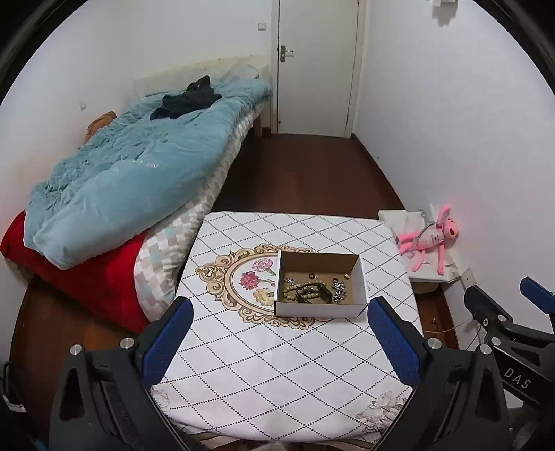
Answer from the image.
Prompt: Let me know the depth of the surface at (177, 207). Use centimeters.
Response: 59.3 cm

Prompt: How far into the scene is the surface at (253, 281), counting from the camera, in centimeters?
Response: 47.8 cm

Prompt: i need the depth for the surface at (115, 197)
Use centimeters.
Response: 42.7 cm

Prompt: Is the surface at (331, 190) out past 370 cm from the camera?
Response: no

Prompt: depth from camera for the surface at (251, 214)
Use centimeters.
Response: 63.3 cm

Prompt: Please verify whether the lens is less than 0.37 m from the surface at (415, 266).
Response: no

